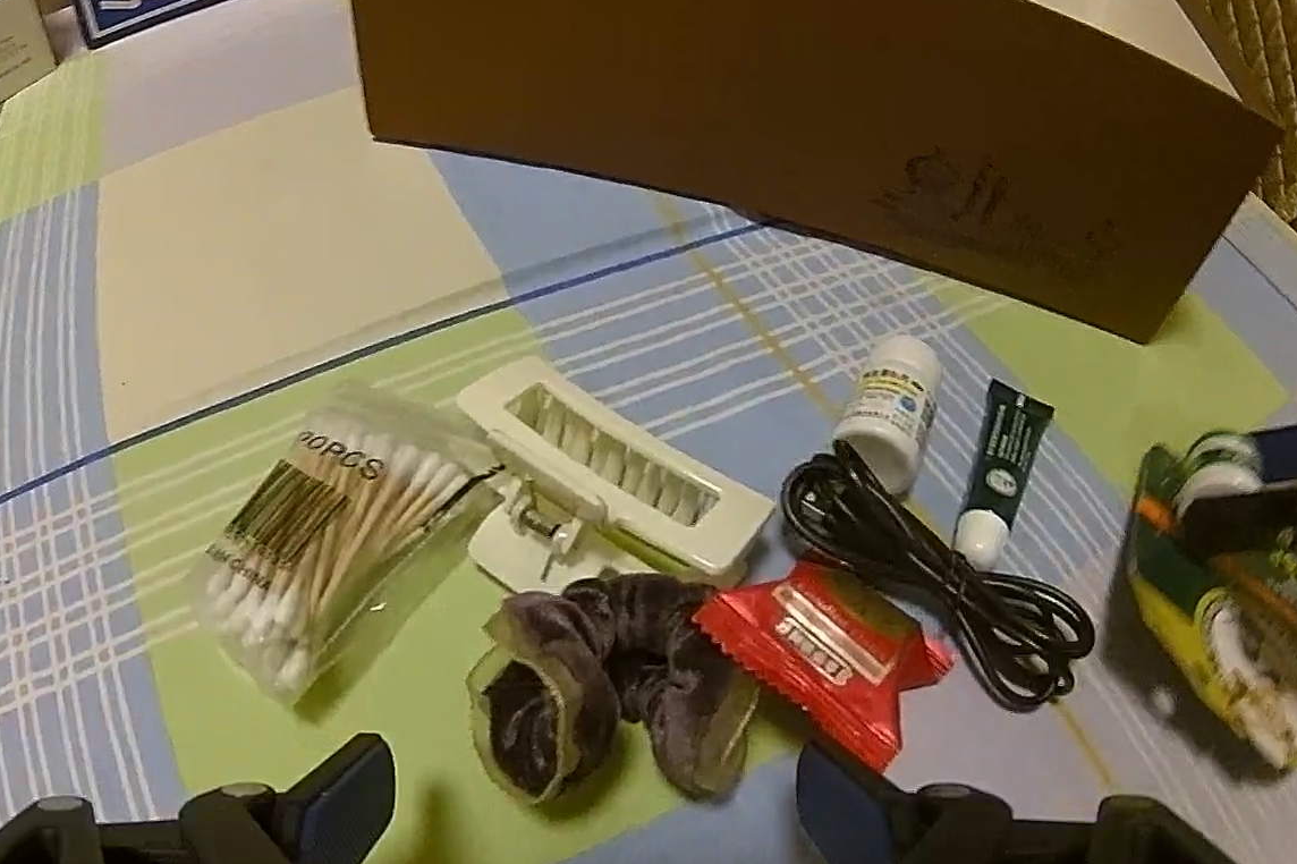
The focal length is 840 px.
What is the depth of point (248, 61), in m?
0.370
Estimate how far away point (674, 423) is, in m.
0.258
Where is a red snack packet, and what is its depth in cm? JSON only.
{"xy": [812, 634], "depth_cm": 17.7}
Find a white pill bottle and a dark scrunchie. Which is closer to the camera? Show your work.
White pill bottle: at (887, 418), depth: about 22.7 cm
Dark scrunchie: at (598, 654), depth: about 17.3 cm
Depths: 17.3 < 22.7
Closer to the camera: dark scrunchie
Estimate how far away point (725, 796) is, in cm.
19.6
